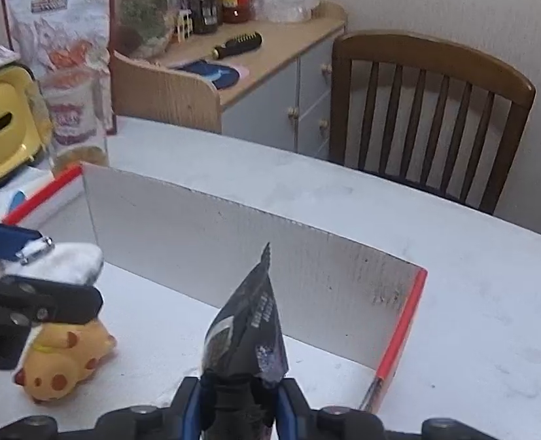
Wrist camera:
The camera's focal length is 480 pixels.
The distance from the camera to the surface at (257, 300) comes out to 13.4 centimeters.
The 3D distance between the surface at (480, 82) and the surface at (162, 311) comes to 85.7 centimeters.
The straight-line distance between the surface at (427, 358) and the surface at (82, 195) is 31.0 centimeters.
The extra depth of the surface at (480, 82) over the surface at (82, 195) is 55.8 centimeters.
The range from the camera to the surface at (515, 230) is 48.8 centimeters.
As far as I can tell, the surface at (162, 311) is 38.9 centimeters from the camera.
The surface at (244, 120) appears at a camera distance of 73.4 centimeters.
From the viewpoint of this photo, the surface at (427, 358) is 35.7 centimeters away.
